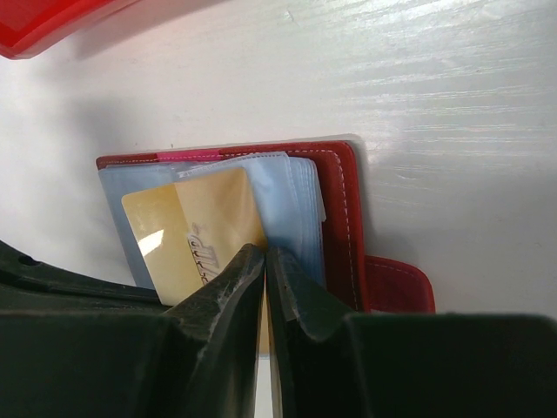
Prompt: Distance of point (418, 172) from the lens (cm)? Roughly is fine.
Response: 11 centimetres or so.

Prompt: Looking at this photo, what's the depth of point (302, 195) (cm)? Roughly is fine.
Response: Estimated at 13 centimetres.

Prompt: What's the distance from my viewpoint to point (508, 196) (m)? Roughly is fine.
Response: It's roughly 0.10 metres from the lens.

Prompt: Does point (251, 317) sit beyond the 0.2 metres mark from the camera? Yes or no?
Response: no

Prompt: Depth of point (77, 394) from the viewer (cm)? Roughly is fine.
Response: Somewhere near 3 centimetres.

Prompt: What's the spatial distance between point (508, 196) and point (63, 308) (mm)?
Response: Roughly 166 millimetres in a straight line.

